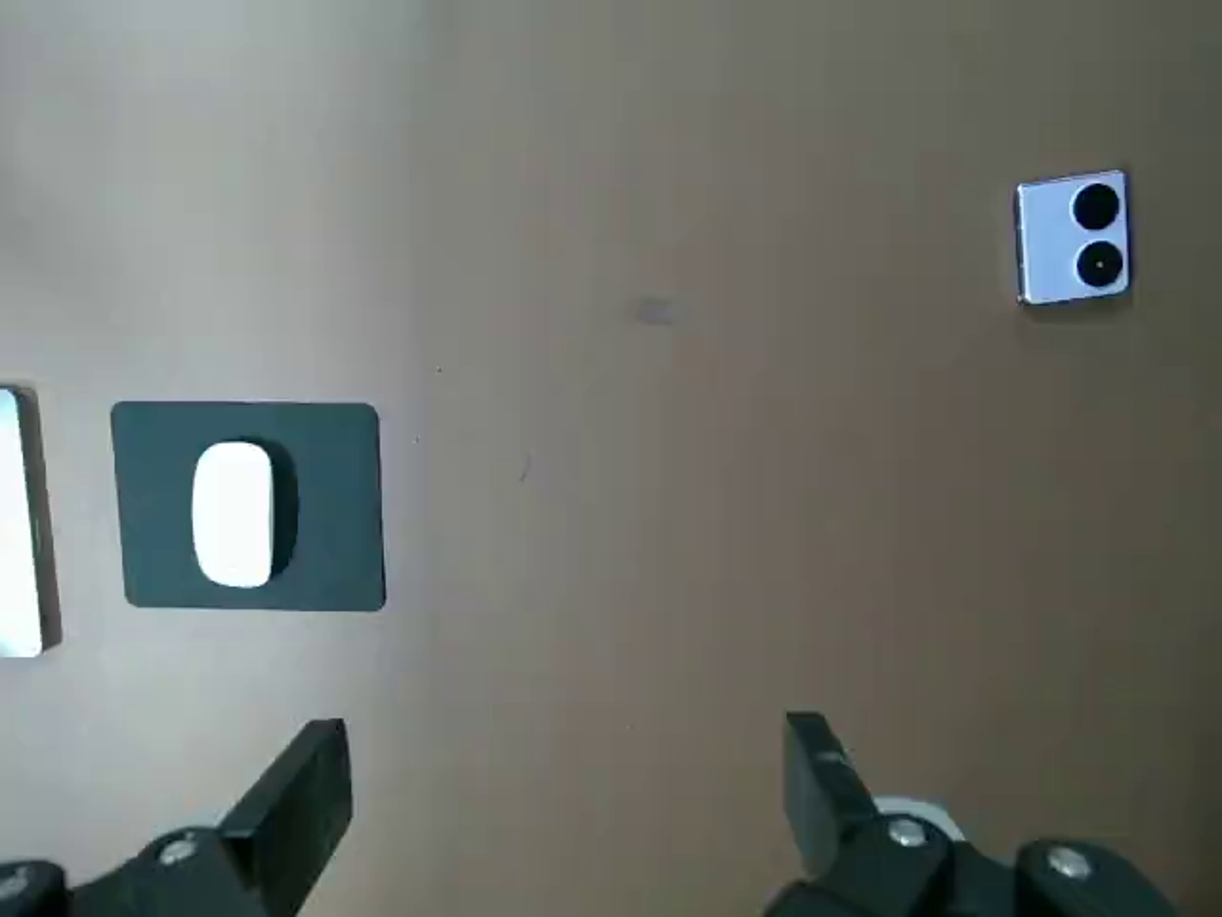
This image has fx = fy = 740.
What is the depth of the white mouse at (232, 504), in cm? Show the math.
Actual size ~ 11.0 cm
Endpoints: (232, 442), (232, 585)
Size in the image = 585 - 442 = 143 px
Depth = focal length * actual size / size in the image = 740 * 11.0 / 143 = 56.9 cm
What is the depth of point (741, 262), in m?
0.543
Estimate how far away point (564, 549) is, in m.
0.573
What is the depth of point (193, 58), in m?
0.529
